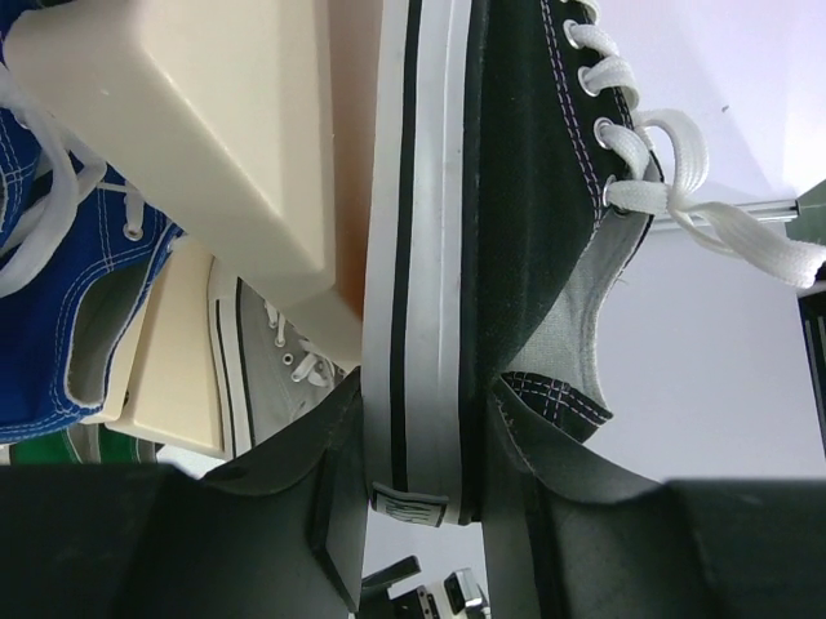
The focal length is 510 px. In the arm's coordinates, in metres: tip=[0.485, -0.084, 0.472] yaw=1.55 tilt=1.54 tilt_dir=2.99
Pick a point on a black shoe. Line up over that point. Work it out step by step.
Black shoe: pixel (516, 194)
Spot straight below the gripper: left of the picture
Offset right in the picture ≈ -0.031 m (as if seen from straight overhead; perspective puts the point's pixel right of the landing spot)
Offset up in the picture ≈ 0.035 m
Picture right, in the arm's axes = (cos(yaw), sin(yaw)) = (cos(1.55), sin(1.55)) = (0.021, 1.000)
Picture up, in the arm's axes = (-sin(yaw), cos(yaw)) = (-1.000, 0.021)
Move = offset right * picture right + offset up * picture up = -0.031 * (0.021, 1.000) + 0.035 * (-1.000, 0.021) = (-0.036, -0.030) m
Target = tip + move = (0.485, -0.084) + (-0.036, -0.030) = (0.449, -0.114) m
Length of the move = sqrt((-0.036)^2 + (-0.030)^2) = 0.047 m
Lined up before moving (within 0.02 m)? 0.047 >= 0.02, so no
